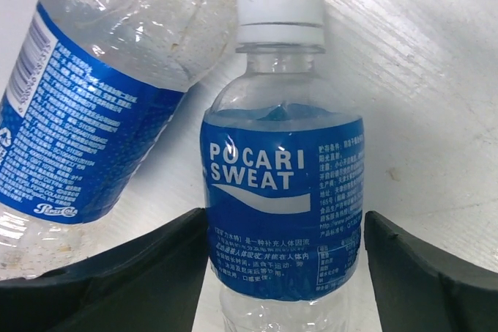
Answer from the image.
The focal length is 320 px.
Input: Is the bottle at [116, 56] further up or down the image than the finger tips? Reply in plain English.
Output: In the image, the bottle at [116, 56] appears further up.
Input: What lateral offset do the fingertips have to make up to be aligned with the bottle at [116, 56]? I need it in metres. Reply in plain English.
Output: I need to move sideways to line up with the bottle at [116, 56], and the move is 0.057 metres to the left.
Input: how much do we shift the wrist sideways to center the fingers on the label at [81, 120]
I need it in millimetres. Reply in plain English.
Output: Measured sideways from the fingers, the position of the label at [81, 120] is 73 millimetres to the left.
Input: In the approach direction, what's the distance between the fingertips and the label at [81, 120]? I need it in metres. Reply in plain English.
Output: The label at [81, 120] lies ahead of the gripper tips, along the gripper axis, by 0.006 metres.
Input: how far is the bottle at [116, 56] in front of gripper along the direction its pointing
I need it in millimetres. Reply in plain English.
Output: Counting only the direction the gripper points, the bottle at [116, 56] is ahead of the jaw tips by 19 millimetres.
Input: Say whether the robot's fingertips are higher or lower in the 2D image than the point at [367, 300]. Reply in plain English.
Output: The robot's fingertips are higher in the 2D image.
